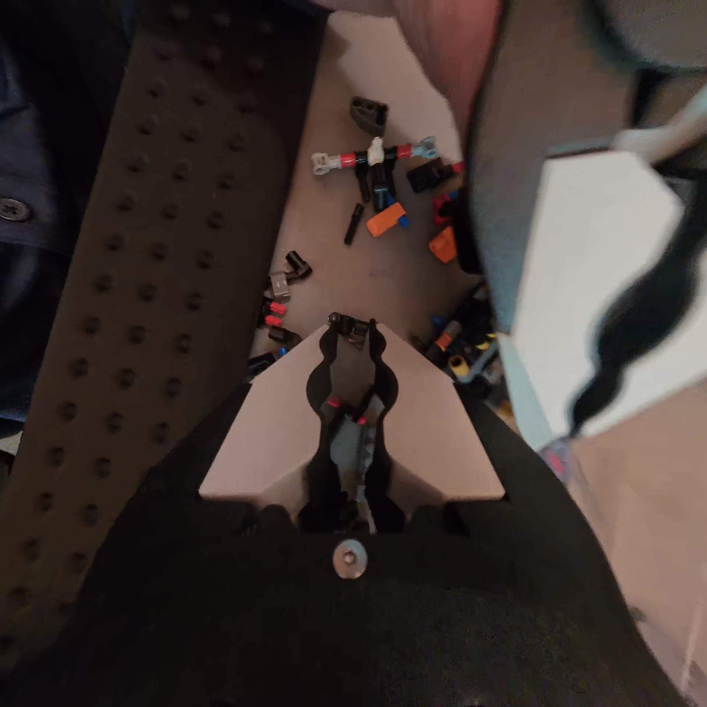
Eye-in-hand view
**Question:** Work out which of point (306, 177) and point (132, 304) is closer to the camera.
**Answer:** point (132, 304)

**Question:** From the camera's point of view, is point (203, 68) or point (378, 448) farther away?
**Answer:** point (203, 68)

**Question:** Can you tell how far point (396, 288) is from the camera? No need to be exact.
**Answer:** 0.17 metres

